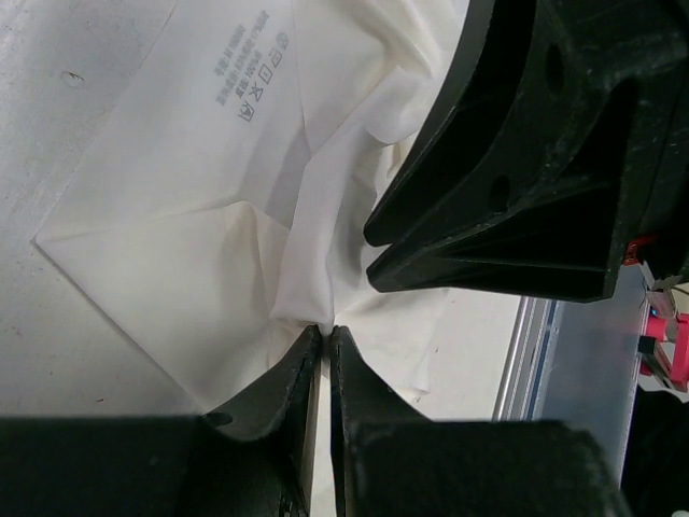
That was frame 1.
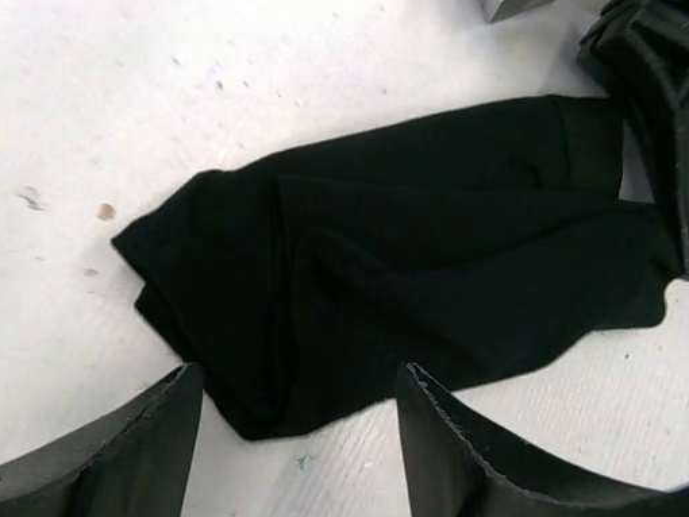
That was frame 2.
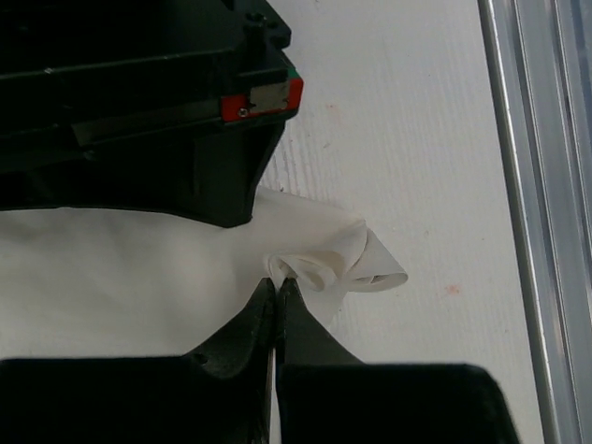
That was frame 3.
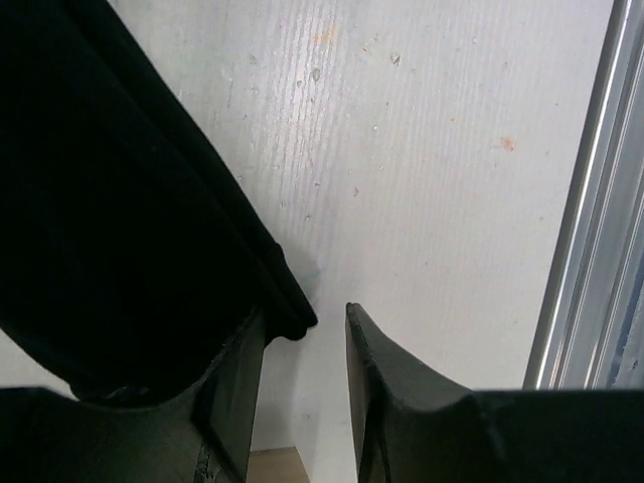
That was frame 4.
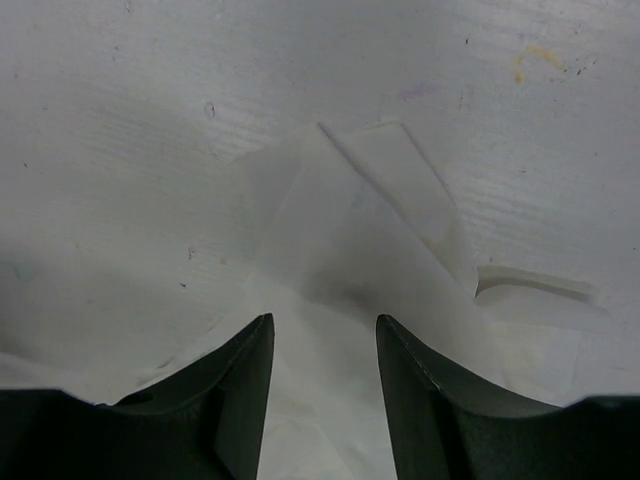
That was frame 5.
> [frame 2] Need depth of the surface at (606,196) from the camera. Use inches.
~10.1in
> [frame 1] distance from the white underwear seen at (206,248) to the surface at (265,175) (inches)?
~1.4in
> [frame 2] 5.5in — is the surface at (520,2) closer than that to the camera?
no
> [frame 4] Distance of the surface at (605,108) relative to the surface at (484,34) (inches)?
~3.3in
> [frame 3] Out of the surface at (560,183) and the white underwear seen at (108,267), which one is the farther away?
the surface at (560,183)
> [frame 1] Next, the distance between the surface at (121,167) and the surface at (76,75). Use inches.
~1.0in
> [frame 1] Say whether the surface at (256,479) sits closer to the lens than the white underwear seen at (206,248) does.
yes
